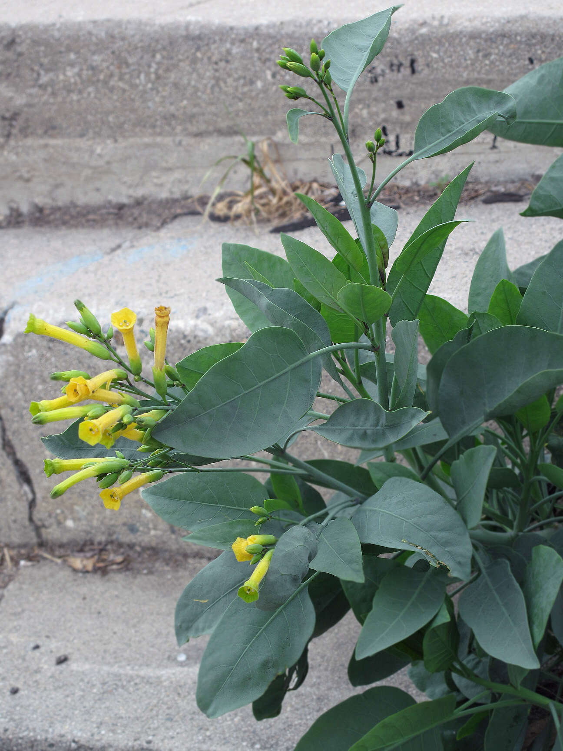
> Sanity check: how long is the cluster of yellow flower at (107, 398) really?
2.9 inches
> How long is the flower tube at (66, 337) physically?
1.5 inches
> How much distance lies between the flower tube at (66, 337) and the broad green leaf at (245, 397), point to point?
3.4 inches
